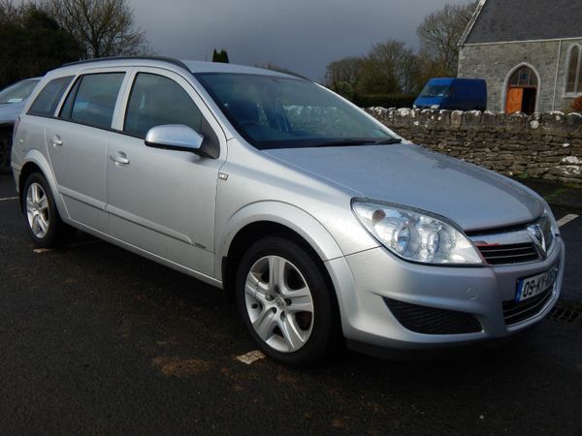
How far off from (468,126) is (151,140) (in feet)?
28.7

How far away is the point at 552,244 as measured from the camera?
320 cm

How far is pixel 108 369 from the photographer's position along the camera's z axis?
305 cm

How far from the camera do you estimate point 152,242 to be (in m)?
3.83

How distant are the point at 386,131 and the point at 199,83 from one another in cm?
149

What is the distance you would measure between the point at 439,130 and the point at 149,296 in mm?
8614

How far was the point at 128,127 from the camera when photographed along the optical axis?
4.11 m

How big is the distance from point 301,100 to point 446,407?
2.37 metres

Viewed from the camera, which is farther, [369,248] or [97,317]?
[97,317]

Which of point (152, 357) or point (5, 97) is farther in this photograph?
point (5, 97)

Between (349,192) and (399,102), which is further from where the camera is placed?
(399,102)

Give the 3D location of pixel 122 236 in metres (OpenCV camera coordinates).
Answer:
(-1.22, 0.14, 4.12)

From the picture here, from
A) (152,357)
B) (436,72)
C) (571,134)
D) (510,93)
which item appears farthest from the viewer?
(436,72)

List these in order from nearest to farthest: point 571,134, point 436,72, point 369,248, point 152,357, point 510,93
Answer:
point 369,248
point 152,357
point 571,134
point 510,93
point 436,72

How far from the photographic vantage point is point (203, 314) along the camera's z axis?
3.89 metres

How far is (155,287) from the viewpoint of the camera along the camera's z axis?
4.36 metres

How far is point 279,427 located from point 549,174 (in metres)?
8.91

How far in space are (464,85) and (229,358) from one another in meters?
29.7

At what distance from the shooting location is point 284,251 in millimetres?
2975

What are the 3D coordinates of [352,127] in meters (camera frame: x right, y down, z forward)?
(0.45, -0.66, 4.15)

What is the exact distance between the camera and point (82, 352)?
3.25m

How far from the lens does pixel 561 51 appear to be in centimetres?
3522

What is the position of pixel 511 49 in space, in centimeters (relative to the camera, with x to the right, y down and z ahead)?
(1442, -1099, 3712)
